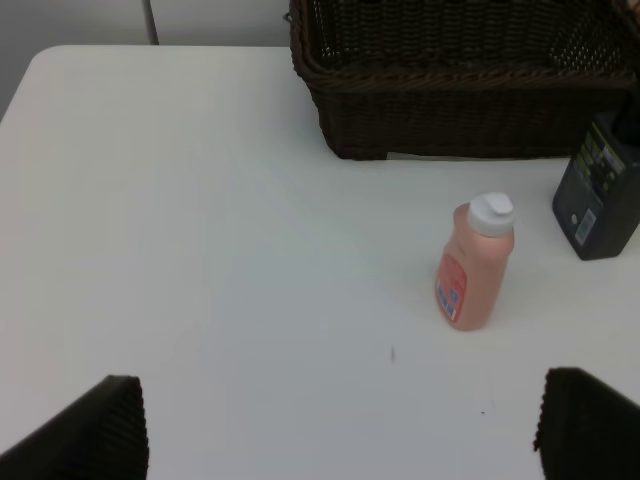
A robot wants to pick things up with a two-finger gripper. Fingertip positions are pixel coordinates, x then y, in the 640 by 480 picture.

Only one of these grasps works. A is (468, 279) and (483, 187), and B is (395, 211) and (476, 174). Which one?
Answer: A

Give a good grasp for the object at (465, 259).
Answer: [[437, 246], [522, 219]]

